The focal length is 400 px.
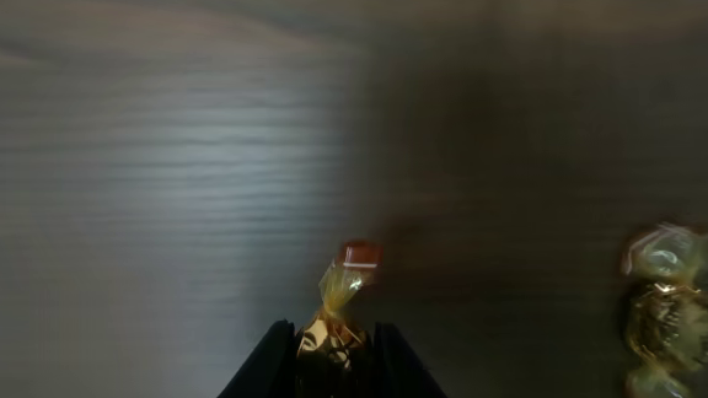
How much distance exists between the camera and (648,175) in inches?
4.61

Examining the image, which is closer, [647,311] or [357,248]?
[357,248]

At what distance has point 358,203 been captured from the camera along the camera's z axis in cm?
11.8

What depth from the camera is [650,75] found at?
0.114 metres

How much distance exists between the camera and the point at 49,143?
4.55 inches

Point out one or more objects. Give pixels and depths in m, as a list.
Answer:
- gold-wrapped candy (334, 327): 0.085 m

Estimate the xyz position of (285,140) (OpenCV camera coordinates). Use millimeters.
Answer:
(-20, -17, 116)

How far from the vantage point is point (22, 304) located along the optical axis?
12.2 cm

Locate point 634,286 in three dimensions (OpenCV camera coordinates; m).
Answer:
(0.083, 0.026, 0.120)

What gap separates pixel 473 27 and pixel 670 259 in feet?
0.278

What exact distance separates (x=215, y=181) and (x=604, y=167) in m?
0.112

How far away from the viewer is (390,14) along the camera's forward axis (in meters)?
0.112

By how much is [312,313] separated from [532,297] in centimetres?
6.6

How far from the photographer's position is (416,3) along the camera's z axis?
112mm

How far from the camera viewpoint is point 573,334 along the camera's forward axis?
12.2 centimetres

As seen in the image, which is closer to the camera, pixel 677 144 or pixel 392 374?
pixel 392 374

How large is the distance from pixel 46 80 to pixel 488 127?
0.128m
